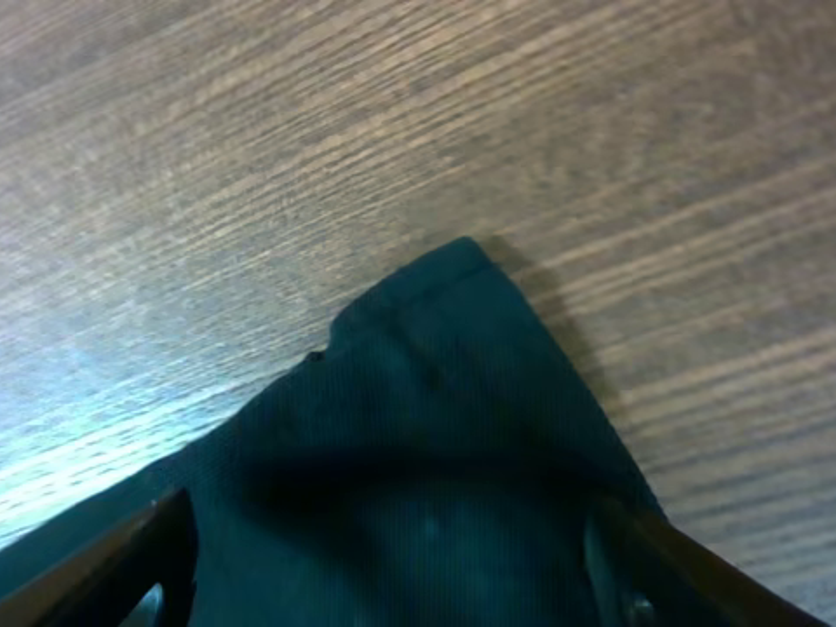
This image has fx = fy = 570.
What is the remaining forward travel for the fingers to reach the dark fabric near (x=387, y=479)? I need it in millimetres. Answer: 18 millimetres
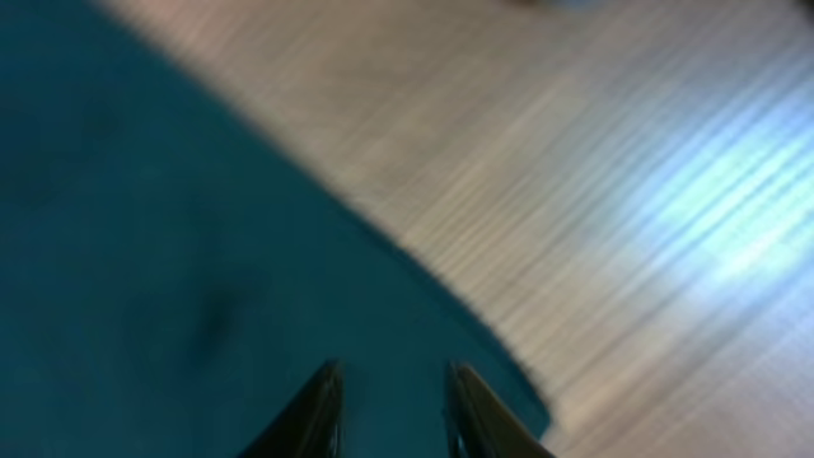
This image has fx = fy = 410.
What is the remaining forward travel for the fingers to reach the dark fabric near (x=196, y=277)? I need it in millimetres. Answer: 91 millimetres
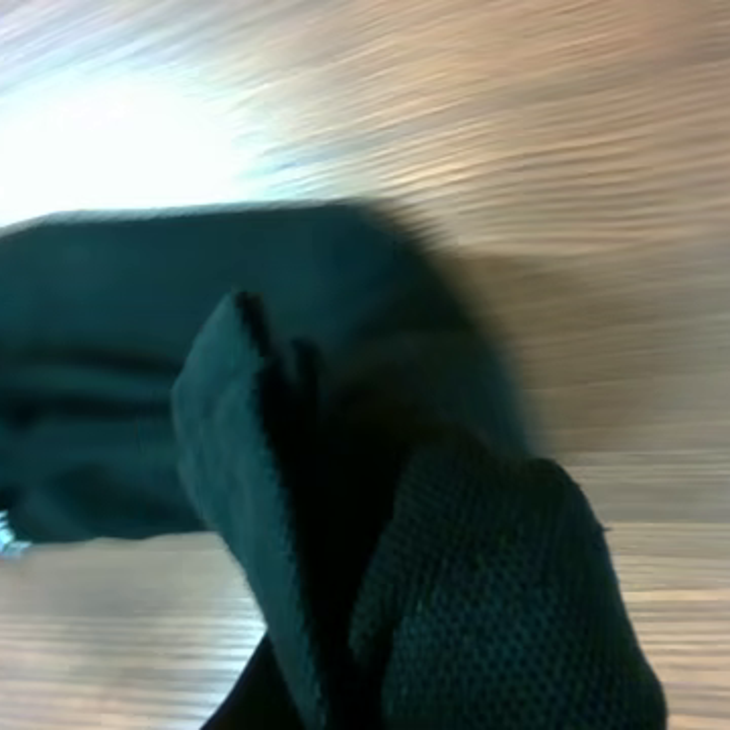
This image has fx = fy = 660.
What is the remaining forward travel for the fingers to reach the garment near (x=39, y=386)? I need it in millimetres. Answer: 175 millimetres
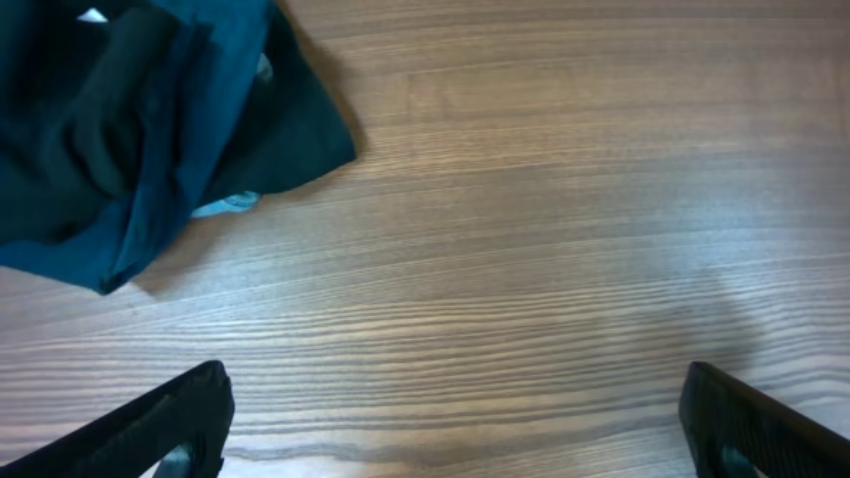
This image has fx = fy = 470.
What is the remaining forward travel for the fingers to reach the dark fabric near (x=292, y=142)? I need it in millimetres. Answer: 311 millimetres
